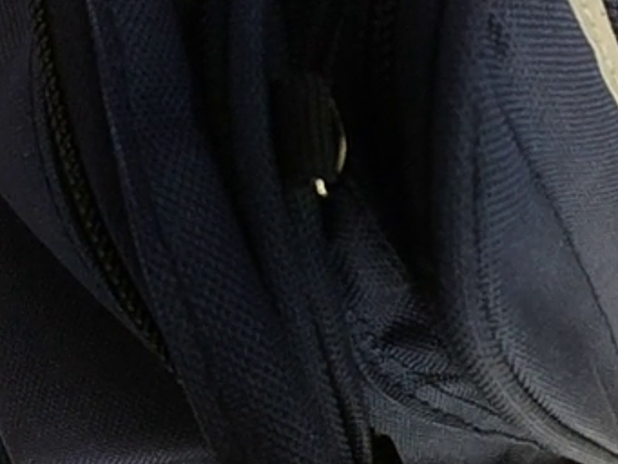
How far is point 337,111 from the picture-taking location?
86 mm

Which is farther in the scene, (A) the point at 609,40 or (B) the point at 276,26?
(A) the point at 609,40

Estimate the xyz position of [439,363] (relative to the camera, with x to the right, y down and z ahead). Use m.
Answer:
(0.021, 0.022, 0.098)

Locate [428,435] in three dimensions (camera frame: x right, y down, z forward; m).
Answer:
(0.021, 0.037, 0.106)

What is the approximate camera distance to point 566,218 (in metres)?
0.106

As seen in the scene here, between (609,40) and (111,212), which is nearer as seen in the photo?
(111,212)

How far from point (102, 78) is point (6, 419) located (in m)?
0.083

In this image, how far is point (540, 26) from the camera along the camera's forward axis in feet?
0.281

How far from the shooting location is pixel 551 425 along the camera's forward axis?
11.3 centimetres

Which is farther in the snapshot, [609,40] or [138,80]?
[609,40]

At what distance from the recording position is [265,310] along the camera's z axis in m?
0.075

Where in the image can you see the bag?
(321, 82)

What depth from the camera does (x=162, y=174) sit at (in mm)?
75

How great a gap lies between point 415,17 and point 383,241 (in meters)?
0.032

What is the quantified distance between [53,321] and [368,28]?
3.10 inches

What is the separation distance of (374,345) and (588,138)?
0.172 ft

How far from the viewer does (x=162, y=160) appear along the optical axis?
0.075 m

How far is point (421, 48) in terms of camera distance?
7.9cm
